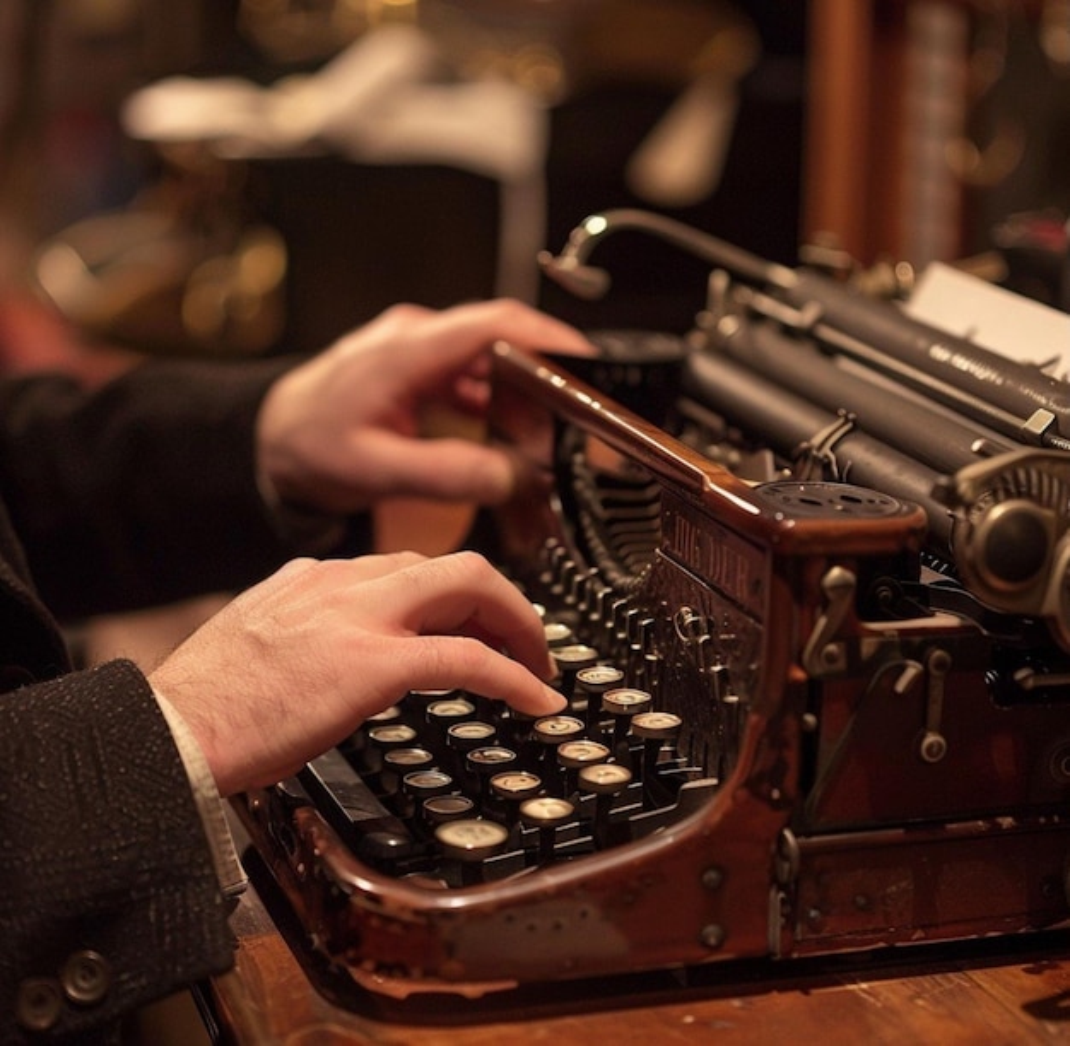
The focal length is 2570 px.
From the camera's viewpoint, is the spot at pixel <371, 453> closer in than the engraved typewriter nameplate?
No

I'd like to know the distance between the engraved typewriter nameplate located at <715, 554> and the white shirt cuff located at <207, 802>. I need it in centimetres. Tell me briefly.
Estimated: 20.8 cm.

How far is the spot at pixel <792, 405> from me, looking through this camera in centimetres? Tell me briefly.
114.6 cm, roughly.

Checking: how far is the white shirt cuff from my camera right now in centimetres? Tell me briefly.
About 90.9 cm from the camera.

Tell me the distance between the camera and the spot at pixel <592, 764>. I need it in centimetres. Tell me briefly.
About 94.7 cm from the camera.

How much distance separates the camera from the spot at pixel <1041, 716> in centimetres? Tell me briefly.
The spot at pixel <1041, 716> sits about 93.7 cm away.

